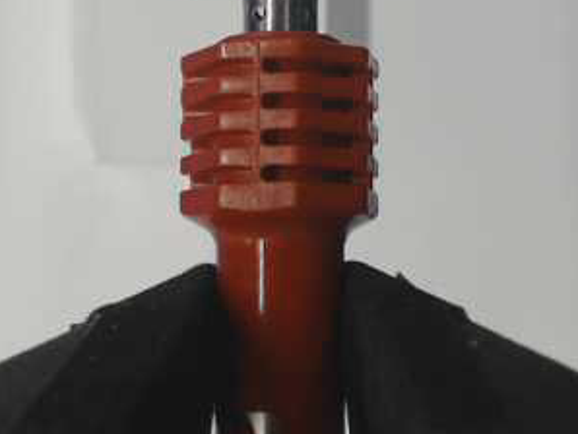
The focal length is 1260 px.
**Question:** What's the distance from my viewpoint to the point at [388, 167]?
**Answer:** 33 centimetres.

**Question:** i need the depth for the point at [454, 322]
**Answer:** 12 centimetres.

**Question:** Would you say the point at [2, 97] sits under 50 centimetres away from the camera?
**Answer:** Yes.

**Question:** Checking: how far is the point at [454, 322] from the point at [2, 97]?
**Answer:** 22 centimetres.

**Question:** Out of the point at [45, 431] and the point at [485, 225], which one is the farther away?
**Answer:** The point at [485, 225].

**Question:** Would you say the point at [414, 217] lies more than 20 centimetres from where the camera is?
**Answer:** Yes.

